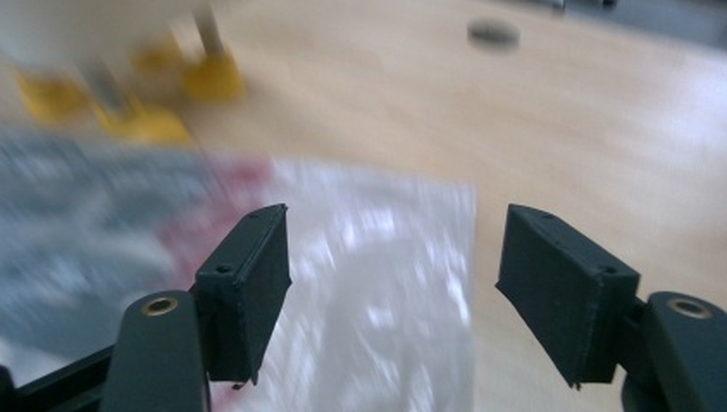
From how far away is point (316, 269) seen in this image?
0.563 ft

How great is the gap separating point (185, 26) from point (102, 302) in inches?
9.38

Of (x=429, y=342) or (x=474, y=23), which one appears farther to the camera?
(x=474, y=23)

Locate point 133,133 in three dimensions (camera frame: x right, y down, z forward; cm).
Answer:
(-13.2, -4.1, 21.3)

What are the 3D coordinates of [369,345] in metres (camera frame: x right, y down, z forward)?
(0.002, 0.058, 0.155)

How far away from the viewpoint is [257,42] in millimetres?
294

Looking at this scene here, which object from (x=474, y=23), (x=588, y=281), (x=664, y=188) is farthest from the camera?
(x=474, y=23)

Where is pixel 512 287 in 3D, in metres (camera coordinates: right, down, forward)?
(0.038, 0.021, 0.095)

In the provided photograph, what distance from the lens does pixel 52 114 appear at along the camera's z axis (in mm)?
234

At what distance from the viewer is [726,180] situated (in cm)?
22.3

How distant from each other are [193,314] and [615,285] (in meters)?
0.074

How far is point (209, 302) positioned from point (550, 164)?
0.215 meters

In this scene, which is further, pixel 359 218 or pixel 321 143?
pixel 321 143

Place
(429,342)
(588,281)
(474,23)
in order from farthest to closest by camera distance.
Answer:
(474,23) > (429,342) > (588,281)

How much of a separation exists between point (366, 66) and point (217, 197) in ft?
0.511

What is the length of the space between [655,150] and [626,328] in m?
0.226

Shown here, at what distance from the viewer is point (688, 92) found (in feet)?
0.914

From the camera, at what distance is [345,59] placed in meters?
0.286

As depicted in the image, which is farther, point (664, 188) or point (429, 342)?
point (664, 188)

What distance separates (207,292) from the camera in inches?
2.70

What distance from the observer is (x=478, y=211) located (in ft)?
0.666

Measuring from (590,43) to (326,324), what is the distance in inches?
12.67

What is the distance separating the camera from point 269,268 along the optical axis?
0.275 ft
